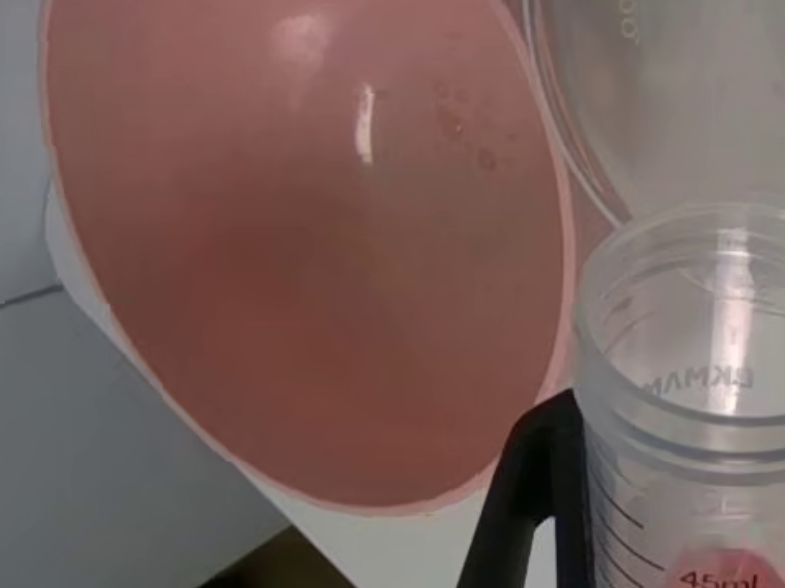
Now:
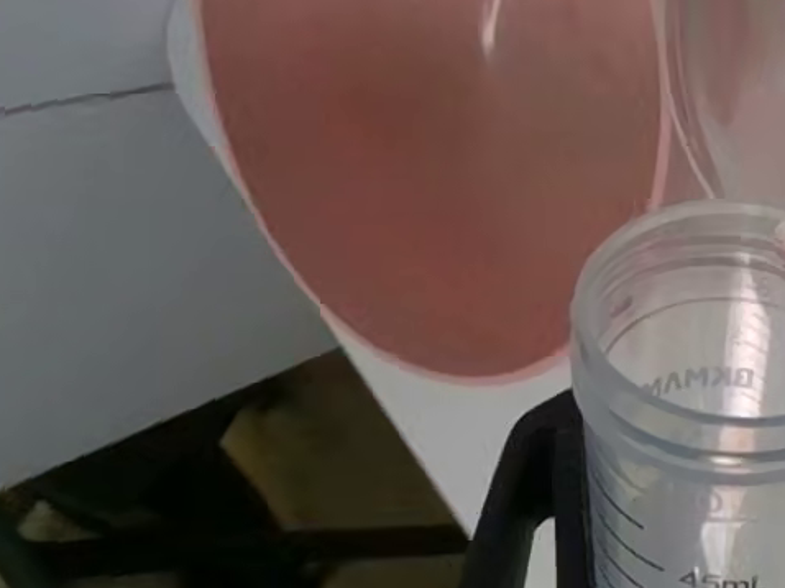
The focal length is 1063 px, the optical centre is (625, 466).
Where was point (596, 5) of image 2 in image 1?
[473, 99]
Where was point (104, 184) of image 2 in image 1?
[6, 401]
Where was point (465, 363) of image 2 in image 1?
[409, 493]
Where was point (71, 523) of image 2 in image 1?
out of view
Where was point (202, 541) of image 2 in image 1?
out of view
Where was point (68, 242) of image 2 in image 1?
out of view
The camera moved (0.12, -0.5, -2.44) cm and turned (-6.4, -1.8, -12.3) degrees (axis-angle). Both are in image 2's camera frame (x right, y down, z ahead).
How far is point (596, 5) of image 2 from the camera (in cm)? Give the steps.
Same point in image 1: (473, 99)
Lens distortion: small
With the camera's turn undone = (473, 99) rotated by (6.4, 1.8, 12.3) degrees = (599, -60)
Parallax in y = -60 - 5 = -65 px
Pixels from centre = -60 - 466 = -526 px
Depth = (focal length * move down - pixels from centre * move ahead) / parallax = (1063 * (-0.5) - (-526) * (-2.44)) / (-65) = (-531.5 - 1283.44) / (-65) = -1814.94 / (-65) = 27.9 cm
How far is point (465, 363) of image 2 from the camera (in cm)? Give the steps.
Same point in image 1: (409, 493)
Lens distortion: small
With the camera's turn undone = (409, 493) rotated by (6.4, 1.8, 12.3) degrees = (454, 332)
Parallax in y = 332 - 363 = -31 px
Pixels from centre = 332 - 466 = -134 px
Depth = (focal length * move down - pixels from centre * move ahead) / parallax = (1063 * (-0.5) - (-134) * (-2.44)) / (-31) = (-531.5 - 326.96) / (-31) = -858.46 / (-31) = 27.7 cm
